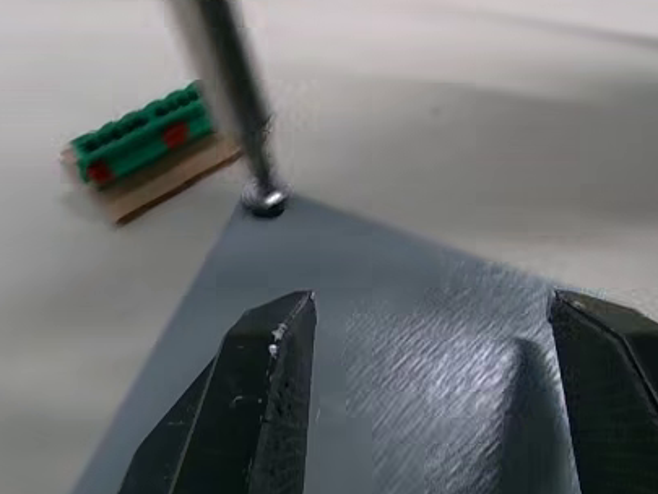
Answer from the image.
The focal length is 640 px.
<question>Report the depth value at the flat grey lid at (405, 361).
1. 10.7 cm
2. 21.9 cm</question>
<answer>1.</answer>
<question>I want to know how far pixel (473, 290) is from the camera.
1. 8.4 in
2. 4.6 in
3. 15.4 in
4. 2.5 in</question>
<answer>2.</answer>
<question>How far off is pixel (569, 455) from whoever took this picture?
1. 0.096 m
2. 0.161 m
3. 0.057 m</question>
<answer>1.</answer>
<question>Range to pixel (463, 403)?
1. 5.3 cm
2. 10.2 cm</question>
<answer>2.</answer>
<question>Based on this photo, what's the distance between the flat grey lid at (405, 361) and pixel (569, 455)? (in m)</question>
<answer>0.030 m</answer>
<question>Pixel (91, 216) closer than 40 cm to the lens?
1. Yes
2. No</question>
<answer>1.</answer>
